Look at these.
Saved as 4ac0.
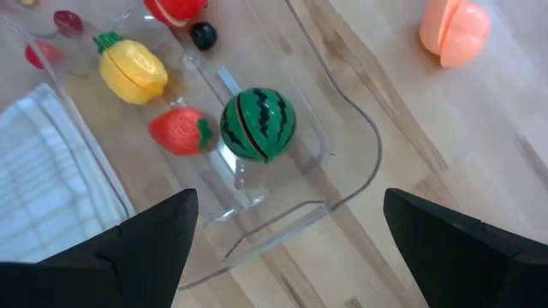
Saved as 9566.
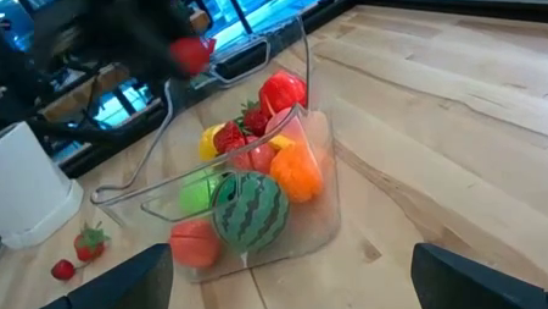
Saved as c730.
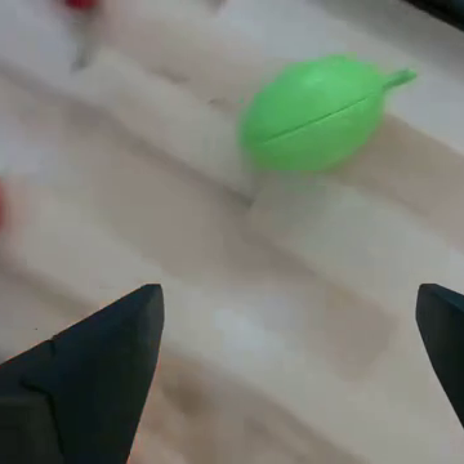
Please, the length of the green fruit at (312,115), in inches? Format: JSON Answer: {"result_in": 2.7}
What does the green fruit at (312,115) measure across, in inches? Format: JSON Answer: {"result_in": 1.9}
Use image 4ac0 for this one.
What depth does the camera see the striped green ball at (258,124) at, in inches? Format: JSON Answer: {"result_in": 8.2}
